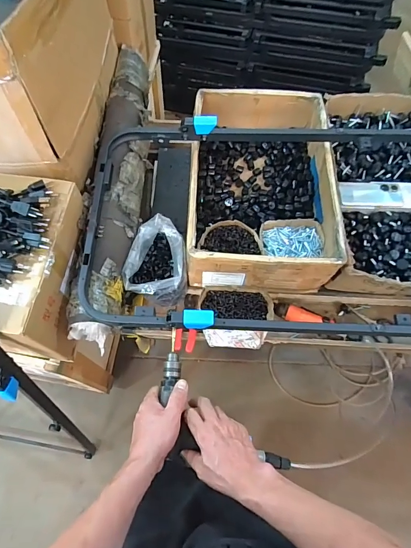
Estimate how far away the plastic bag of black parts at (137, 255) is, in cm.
85.2
